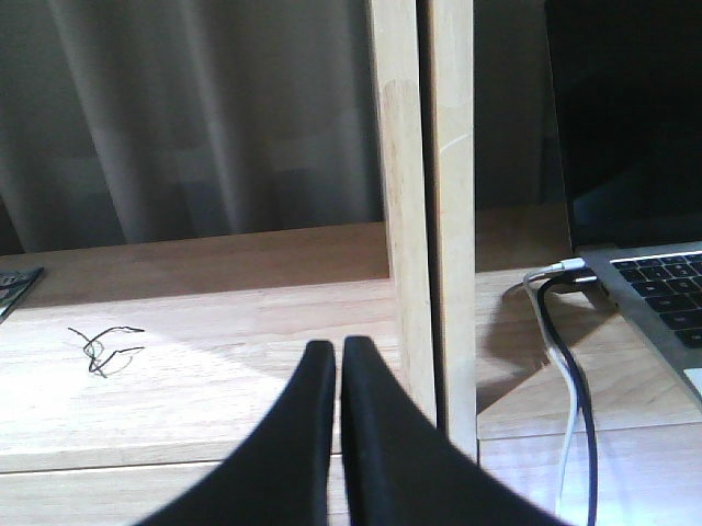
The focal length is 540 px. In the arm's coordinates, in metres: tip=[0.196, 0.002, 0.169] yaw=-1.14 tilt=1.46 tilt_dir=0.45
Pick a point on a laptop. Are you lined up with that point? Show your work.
Laptop: pixel (625, 55)
Spot straight below the gripper: below the image
Error right in the image ≈ 0.241 m
Error up in the image ≈ 0.374 m
Image right, in the arm's axes = (cos(yaw), sin(yaw)) = (cos(-1.14), sin(-1.14)) = (0.418, -0.909)
Image up, in the arm's axes = (-sin(yaw), cos(yaw)) = (0.909, 0.418)
Move = error right · image right + error up · image up = 0.241 · (0.418, -0.909) + 0.374 · (0.909, 0.418) = (0.441, -0.063) m
New position = tip + move = (0.196, 0.002) + (0.441, -0.063) = (0.637, -0.061) m
Distance to move = √(0.441² + (-0.063)²) = 0.445 m
Lined up (within 0.02 m)? 0.445 ≥ 0.02, so no
